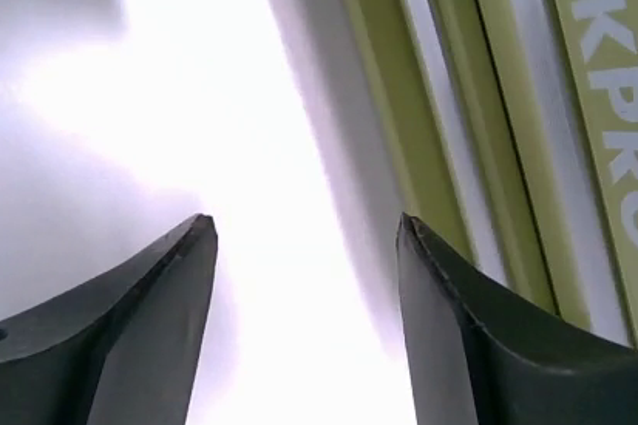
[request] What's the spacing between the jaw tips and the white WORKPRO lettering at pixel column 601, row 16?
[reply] Distance from the claw tips to the white WORKPRO lettering at pixel column 601, row 16 is estimated at 87mm.
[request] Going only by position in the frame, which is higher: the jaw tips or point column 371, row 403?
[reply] In the frame, the jaw tips appear higher than point column 371, row 403.
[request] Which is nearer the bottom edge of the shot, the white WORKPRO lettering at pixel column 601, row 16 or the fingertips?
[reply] The fingertips are closer to the bottom edge than the white WORKPRO lettering at pixel column 601, row 16.
